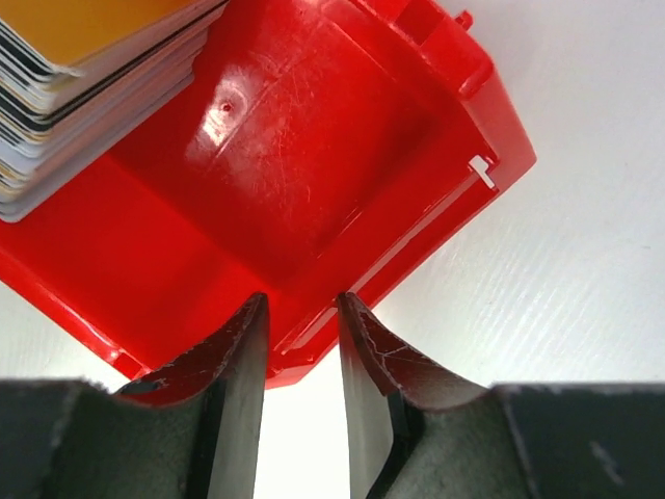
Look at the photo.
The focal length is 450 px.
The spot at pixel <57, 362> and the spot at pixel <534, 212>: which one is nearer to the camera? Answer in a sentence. Comparing the spot at pixel <57, 362> and the spot at pixel <534, 212>, the smaller distance from the camera belongs to the spot at pixel <534, 212>.
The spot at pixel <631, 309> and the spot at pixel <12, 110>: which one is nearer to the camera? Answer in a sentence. Comparing the spot at pixel <631, 309> and the spot at pixel <12, 110>, the smaller distance from the camera belongs to the spot at pixel <12, 110>.
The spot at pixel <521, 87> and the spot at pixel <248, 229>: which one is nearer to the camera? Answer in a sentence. Comparing the spot at pixel <521, 87> and the spot at pixel <248, 229>, the smaller distance from the camera belongs to the spot at pixel <521, 87>.
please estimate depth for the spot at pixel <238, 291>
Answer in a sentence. The spot at pixel <238, 291> appears at a camera distance of 188 millimetres.
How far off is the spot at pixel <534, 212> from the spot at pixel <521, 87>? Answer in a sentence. The distance of the spot at pixel <521, 87> from the spot at pixel <534, 212> is about 47 millimetres.
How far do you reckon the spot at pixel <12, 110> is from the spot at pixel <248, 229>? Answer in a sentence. The spot at pixel <12, 110> and the spot at pixel <248, 229> are 98 millimetres apart.
